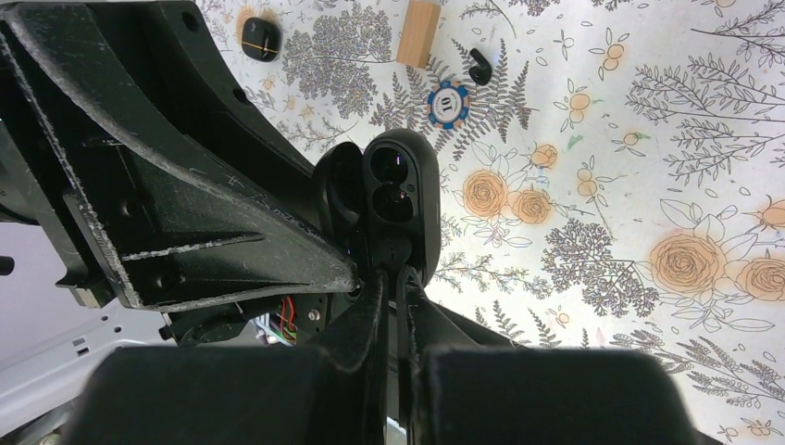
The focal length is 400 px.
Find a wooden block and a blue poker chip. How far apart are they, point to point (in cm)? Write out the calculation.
Wooden block: pixel (410, 57), depth ~ 34.1 cm
Blue poker chip: pixel (448, 97), depth ~ 33.7 cm
Difference in the image plane ~ 4.8 cm
Depth difference = 34.1 - 33.7 = 0.4 cm
Distance = sqrt(difference in the image plane**2 + depth difference**2) = sqrt(4.8**2 + 0.4**2) = 4.8 cm
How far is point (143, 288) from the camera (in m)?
0.143
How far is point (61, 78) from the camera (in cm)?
10.7
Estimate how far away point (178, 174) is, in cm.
12.3
